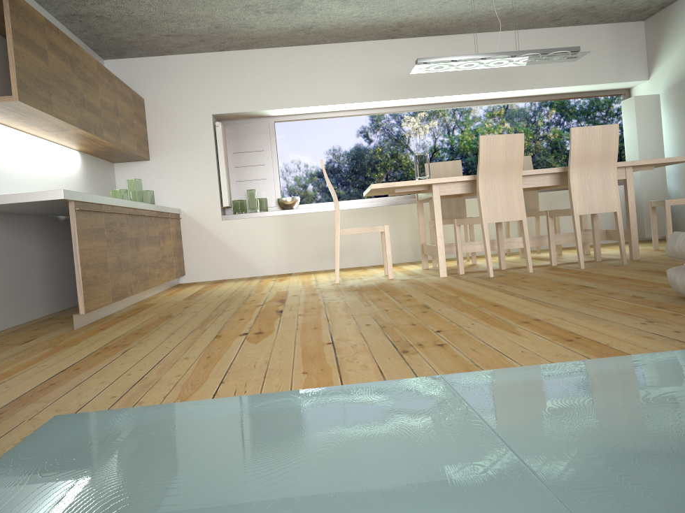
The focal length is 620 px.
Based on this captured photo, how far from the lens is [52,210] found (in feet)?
13.7

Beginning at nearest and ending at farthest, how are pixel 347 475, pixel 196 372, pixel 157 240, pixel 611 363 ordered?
pixel 347 475 < pixel 611 363 < pixel 196 372 < pixel 157 240

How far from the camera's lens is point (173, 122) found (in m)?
6.60

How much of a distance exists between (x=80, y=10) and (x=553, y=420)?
5164mm

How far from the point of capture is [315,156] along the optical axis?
714 cm

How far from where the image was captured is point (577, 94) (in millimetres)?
7281

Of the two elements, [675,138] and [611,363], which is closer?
[611,363]

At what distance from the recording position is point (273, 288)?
5.14m

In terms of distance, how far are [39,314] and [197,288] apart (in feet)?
5.28

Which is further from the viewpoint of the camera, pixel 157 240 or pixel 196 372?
pixel 157 240

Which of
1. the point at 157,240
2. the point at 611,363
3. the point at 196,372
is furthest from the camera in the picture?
the point at 157,240

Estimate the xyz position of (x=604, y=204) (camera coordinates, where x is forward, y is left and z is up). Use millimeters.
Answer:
(4503, -1899, 379)

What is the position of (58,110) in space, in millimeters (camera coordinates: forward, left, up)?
(4121, 1905, 983)

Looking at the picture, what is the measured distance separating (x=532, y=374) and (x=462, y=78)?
5585 millimetres

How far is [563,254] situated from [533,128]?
1.96m

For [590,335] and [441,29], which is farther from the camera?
[441,29]

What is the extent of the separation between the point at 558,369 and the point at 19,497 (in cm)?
137

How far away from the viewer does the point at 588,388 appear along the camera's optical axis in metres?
1.57

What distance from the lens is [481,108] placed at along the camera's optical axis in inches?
285

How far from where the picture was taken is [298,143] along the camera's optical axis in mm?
7122

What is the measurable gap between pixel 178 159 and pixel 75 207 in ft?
10.3

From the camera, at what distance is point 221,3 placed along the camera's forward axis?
5.24m

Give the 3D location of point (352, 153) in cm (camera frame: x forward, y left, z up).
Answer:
(717, -12, 120)
